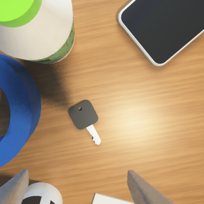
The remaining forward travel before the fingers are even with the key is 10 cm.
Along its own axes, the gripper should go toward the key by 1 cm to the right and 1 cm up.
